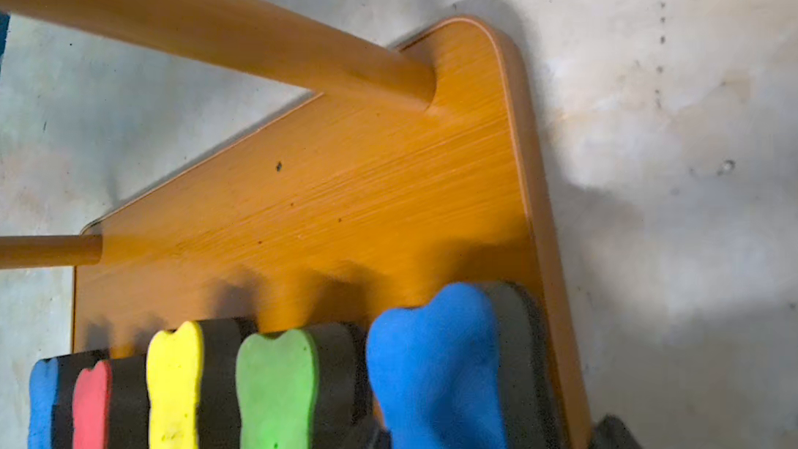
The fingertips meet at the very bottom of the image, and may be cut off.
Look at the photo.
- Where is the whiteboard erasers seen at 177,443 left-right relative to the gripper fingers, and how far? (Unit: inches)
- left 3.9 in
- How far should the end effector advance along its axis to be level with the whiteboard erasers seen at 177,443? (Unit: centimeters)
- 4.5 cm
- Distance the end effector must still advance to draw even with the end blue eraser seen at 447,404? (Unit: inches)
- 0.2 in
